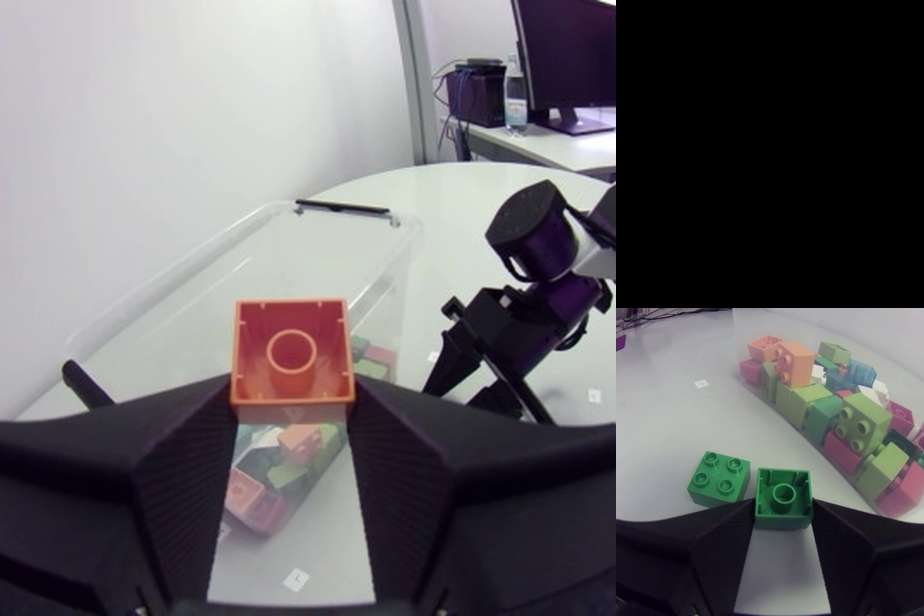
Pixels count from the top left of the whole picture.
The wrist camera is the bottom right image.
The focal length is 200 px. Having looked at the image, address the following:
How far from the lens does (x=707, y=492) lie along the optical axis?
0.358ft

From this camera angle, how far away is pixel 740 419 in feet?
0.58

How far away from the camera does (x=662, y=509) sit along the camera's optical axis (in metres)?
0.12

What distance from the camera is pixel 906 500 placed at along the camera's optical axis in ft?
0.33

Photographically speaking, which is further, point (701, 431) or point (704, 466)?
point (701, 431)

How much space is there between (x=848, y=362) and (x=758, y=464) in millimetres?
95

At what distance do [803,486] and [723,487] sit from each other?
0.05 metres

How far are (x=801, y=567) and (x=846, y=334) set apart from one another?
0.437 ft

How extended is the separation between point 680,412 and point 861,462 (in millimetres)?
172

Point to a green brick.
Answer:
[783,496]

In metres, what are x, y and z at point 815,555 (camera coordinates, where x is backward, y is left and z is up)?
(-0.108, -0.026, -0.058)

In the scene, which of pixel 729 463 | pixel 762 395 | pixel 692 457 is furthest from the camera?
pixel 762 395

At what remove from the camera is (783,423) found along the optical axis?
0.586 feet

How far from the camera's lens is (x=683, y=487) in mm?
129

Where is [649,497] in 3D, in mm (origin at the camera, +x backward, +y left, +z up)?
(-120, 88, -27)

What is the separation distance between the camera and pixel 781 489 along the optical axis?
112mm

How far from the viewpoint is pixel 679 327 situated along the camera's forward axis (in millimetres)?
426

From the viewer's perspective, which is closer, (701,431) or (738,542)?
(738,542)
